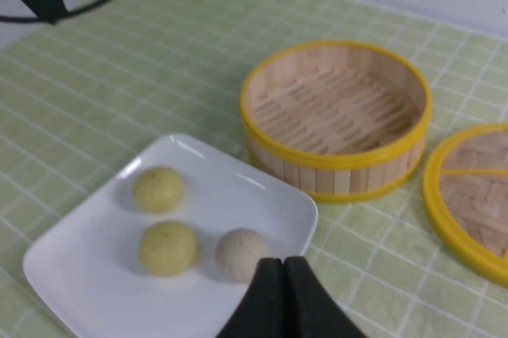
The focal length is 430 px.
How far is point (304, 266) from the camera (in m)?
0.11
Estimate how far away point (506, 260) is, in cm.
39.7
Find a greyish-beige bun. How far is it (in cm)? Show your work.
Pixel: (241, 253)
Endpoints: (223, 273), (259, 234)
Span in the image = sqrt((259 - 223)**2 + (273 - 234)**2) = 53 px
Physical span ~ 5.1 cm
Distance from the camera = focal length * physical span / span in the image = 430 * 5.1 / 53 = 41.4 cm
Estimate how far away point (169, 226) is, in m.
0.43
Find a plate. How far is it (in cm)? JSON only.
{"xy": [94, 293], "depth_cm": 42.5}
